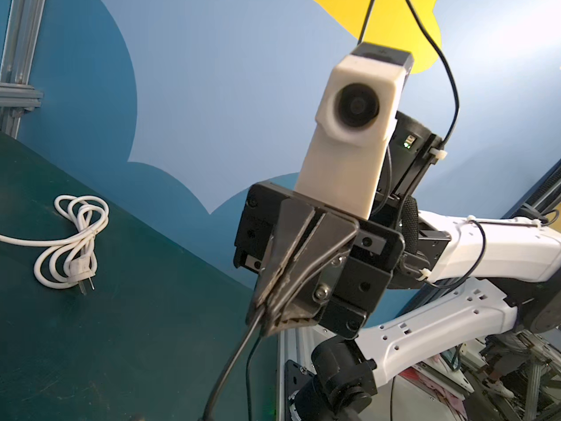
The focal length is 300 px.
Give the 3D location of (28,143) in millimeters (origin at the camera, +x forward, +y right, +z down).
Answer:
(584, -536, -135)

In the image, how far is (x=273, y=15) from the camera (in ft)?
1.809

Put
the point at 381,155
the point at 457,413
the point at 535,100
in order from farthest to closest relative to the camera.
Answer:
1. the point at 457,413
2. the point at 535,100
3. the point at 381,155

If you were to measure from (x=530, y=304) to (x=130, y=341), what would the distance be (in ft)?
1.726

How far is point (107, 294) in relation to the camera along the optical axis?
0.391 meters

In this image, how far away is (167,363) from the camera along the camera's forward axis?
14.46 inches

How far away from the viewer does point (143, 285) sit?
448mm

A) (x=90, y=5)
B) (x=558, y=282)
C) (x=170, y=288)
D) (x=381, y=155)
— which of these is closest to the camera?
(x=381, y=155)

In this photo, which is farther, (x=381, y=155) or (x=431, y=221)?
(x=431, y=221)

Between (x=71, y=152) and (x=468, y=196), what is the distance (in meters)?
0.803

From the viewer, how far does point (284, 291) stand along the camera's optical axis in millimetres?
139

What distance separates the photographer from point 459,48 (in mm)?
562

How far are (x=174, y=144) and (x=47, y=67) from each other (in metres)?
0.274

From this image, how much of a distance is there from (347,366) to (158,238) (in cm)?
41.1

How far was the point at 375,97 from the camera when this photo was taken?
157 mm

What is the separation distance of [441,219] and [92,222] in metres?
0.520

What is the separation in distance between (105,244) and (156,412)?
10.94 inches

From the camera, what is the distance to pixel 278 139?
605mm

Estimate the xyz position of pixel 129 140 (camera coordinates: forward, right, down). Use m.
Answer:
(0.594, -0.314, -0.134)

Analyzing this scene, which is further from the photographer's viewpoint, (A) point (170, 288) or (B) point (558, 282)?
(A) point (170, 288)

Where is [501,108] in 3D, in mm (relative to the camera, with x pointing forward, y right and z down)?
(586, 372, -159)

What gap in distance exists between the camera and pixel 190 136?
0.597 m

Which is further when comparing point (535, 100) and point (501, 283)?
point (535, 100)
